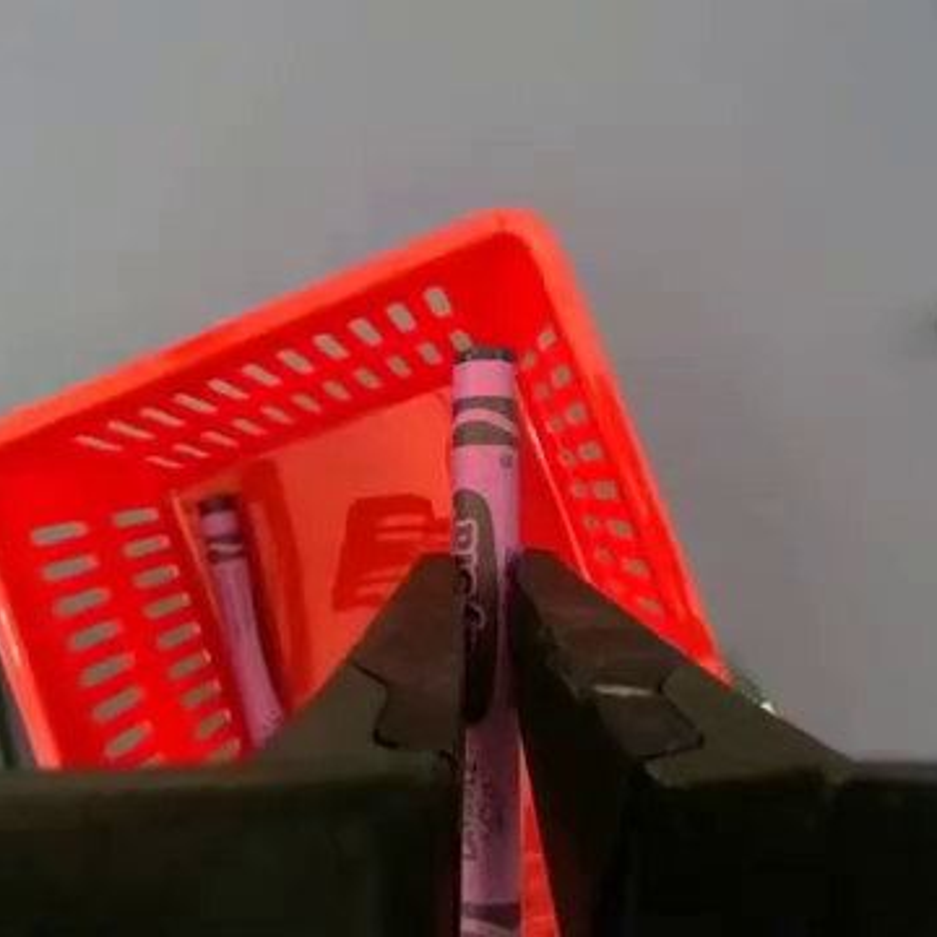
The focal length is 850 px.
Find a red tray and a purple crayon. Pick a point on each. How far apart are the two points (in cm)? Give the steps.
Red tray: at (97, 521), depth: about 17.4 cm
Purple crayon: at (482, 469), depth: about 10.2 cm
Gap across the image: about 7.3 cm
Depth gap = 17.4 - 10.2 = 7.2 cm
Straight-line distance = sqrt(gap across the image^2 + depth gap^2) = sqrt(7.3^2 + 7.2^2) = 10.3 cm
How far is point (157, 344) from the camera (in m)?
0.200
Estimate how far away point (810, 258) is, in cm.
17.6
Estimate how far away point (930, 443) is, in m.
0.172
